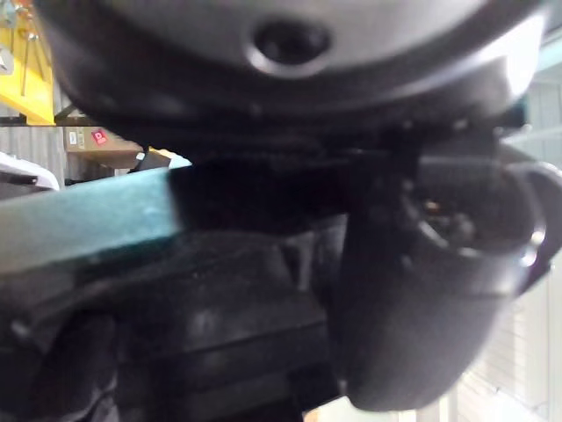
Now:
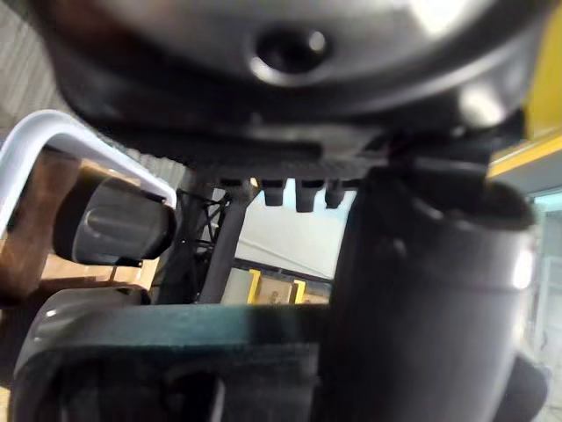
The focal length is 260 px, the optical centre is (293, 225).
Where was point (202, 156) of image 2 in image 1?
on the gripper
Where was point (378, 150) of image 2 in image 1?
on the gripper
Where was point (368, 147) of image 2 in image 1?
on the gripper
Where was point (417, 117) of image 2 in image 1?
on the gripper
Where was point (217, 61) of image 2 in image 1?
on the gripper
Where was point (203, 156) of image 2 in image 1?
on the gripper
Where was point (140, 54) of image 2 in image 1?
on the gripper
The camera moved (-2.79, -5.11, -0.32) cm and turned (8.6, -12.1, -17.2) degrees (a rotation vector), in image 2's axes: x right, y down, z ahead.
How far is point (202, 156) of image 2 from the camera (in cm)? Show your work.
Match in image 1: it moves with the camera, so can't triangulate
Estimated depth ≈ 6.3 cm
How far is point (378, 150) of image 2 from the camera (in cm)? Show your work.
Match in image 1: it moves with the camera, so can't triangulate
Estimated depth ≈ 5.8 cm
